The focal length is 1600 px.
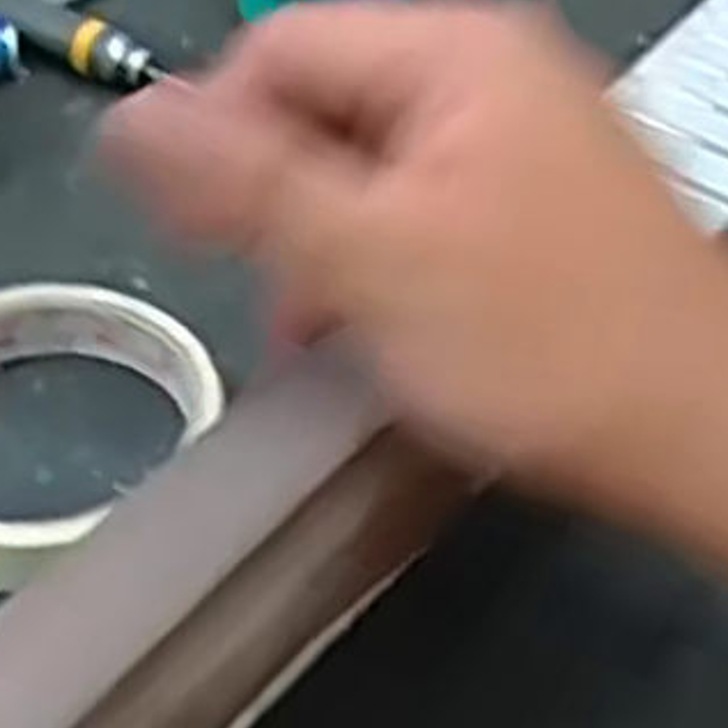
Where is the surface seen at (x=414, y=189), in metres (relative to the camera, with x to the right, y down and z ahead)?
(0.009, -0.032, 0.295)

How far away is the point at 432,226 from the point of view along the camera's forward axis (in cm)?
29.3

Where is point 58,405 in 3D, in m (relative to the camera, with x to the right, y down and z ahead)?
(-0.084, 0.011, 0.436)

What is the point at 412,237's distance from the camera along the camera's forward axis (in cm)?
29.3

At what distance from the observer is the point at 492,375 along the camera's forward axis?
11.58 inches

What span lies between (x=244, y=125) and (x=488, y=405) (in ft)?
0.224

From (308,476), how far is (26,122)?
267 millimetres

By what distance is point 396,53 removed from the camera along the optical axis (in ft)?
0.998

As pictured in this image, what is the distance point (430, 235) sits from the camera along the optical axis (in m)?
0.293

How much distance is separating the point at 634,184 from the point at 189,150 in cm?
8.7

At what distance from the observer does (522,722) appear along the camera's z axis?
358 mm

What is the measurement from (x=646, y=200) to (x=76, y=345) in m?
0.189

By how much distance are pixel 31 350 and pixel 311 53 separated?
0.169 meters

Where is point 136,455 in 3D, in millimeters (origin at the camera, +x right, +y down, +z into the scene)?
(-60, 24, 421)

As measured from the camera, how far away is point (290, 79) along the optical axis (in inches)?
12.13

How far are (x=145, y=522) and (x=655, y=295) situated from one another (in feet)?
0.336

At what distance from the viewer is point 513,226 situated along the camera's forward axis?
296 millimetres

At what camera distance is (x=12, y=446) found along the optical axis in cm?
42.2
